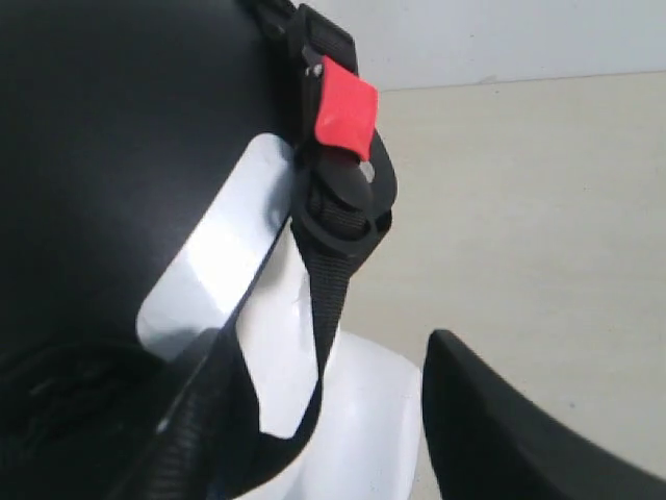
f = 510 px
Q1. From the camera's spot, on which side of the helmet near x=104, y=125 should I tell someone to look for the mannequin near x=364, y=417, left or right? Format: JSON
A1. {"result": "right"}

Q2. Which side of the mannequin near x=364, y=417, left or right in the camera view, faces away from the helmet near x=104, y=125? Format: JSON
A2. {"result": "right"}

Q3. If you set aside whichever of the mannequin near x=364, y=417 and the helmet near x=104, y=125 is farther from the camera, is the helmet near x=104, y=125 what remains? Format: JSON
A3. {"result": "yes"}

